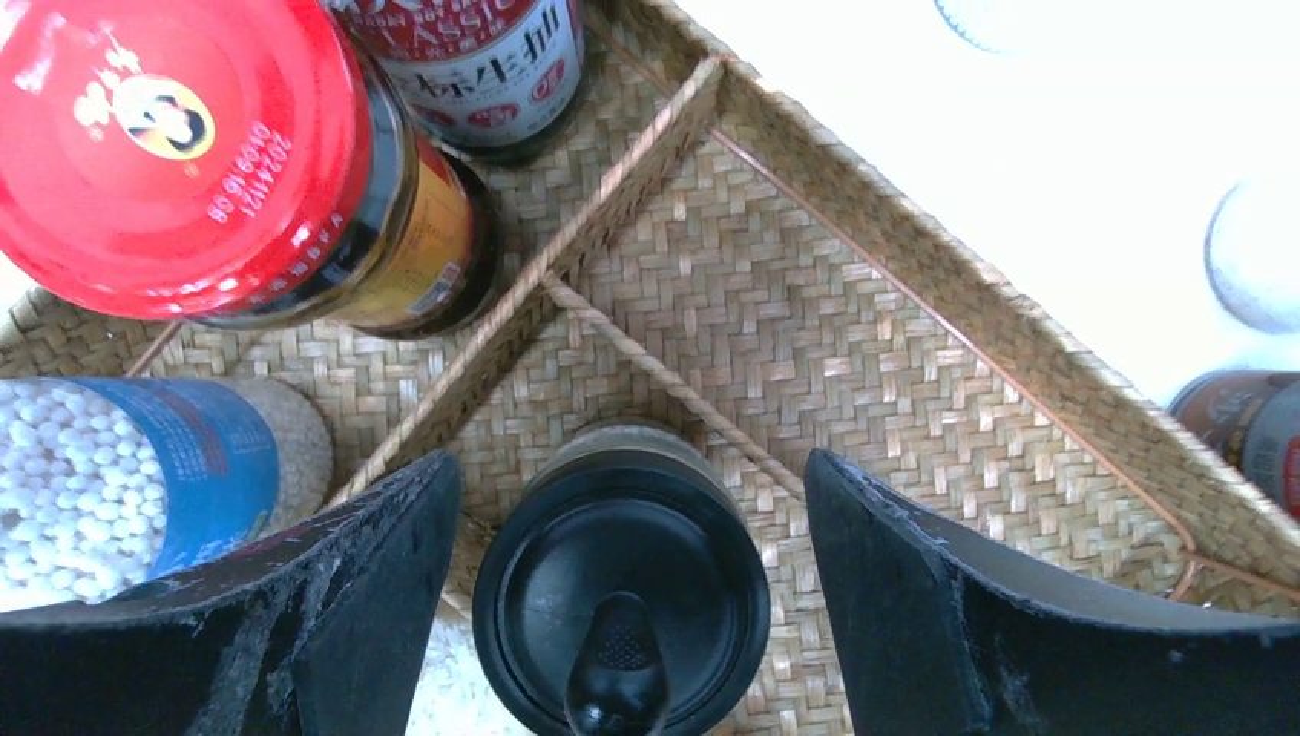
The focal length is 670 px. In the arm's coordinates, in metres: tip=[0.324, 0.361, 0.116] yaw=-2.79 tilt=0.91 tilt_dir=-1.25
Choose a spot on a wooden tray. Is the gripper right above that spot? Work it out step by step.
Wooden tray: pixel (747, 302)
Spot straight below the gripper: (632, 463)
Gap right in the image ~ 0.044 m
Gap up in the image ~ 0.050 m
Image right, in the arm's axes = (cos(yaw), sin(yaw)) = (cos(-2.79), sin(-2.79)) = (-0.939, -0.344)
Image up, in the arm's axes = (-sin(yaw), cos(yaw)) = (0.344, -0.939)
Move = gap right * image right + gap up * image up = 0.044 * (-0.939, -0.344) + 0.050 * (0.344, -0.939) = (-0.024, -0.062) m
Goal = tip + move = (0.324, 0.361) + (-0.024, -0.062) = (0.300, 0.299) m
Distance to move = sqrt((-0.024)**2 + (-0.062)**2) = 0.066 m
Lined up (within 0.02 m)? 0.066 >= 0.02, so no
